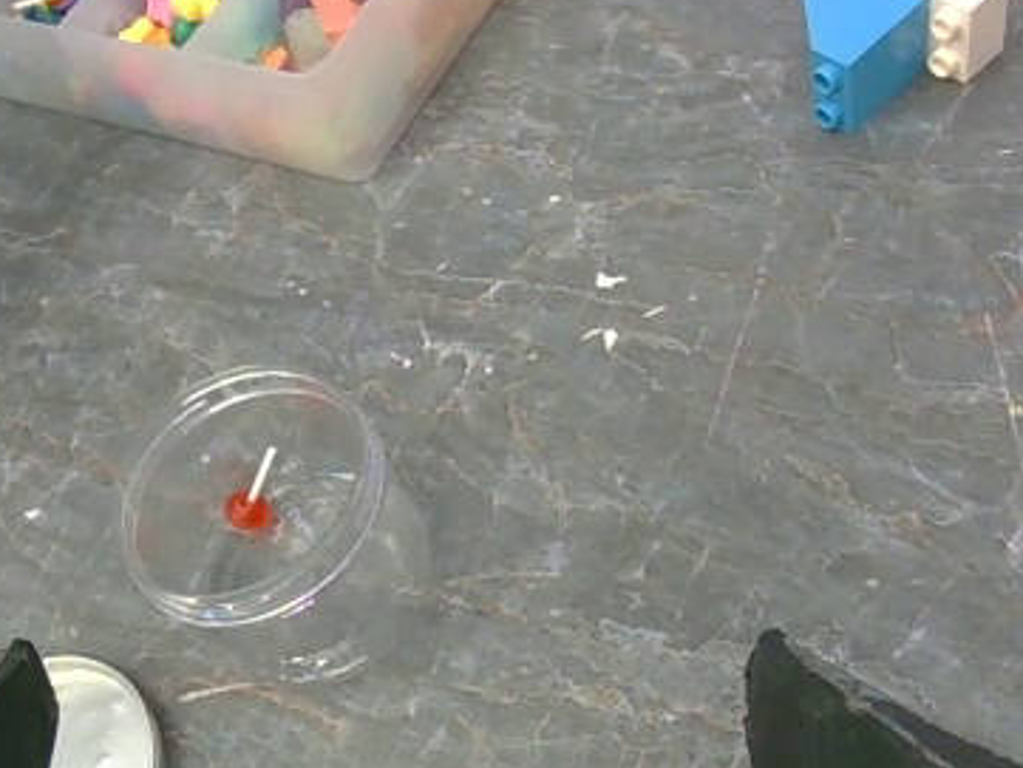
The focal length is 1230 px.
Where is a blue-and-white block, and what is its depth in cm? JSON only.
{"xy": [868, 15], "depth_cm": 40.3}
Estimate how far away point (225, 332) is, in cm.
47.2
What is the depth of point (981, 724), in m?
0.32
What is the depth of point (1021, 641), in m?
0.32
